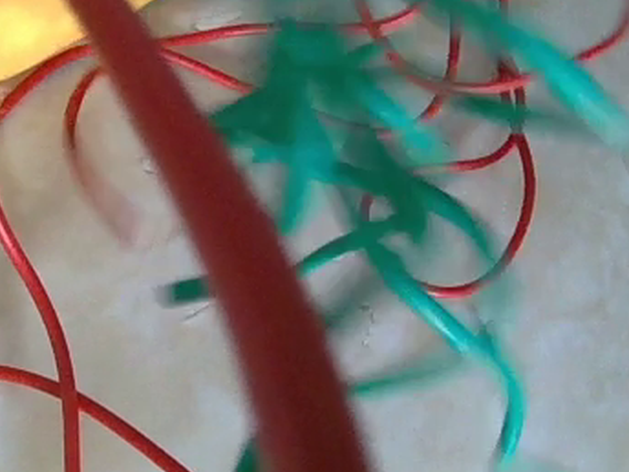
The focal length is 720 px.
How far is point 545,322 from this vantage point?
8.74 inches

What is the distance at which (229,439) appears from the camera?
16.9cm

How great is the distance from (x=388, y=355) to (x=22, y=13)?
123 millimetres

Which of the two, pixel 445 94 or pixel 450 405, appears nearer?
pixel 450 405

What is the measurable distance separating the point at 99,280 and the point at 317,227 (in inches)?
2.48

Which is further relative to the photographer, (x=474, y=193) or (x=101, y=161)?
(x=474, y=193)

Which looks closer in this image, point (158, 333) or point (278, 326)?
point (278, 326)

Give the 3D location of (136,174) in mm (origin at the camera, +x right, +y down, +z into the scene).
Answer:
(-47, -16, 187)

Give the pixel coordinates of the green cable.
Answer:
(330,138)

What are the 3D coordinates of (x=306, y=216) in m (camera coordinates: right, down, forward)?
(-0.003, -0.005, 0.203)

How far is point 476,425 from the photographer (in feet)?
0.65

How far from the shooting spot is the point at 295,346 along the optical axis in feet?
0.13

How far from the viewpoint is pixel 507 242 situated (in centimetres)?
22.8

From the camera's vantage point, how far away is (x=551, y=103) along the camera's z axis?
26.2cm

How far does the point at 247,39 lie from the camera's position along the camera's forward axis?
0.22m

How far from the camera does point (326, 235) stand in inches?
8.00

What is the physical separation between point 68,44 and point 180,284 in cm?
6.8

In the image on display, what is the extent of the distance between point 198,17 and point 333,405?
0.20 m
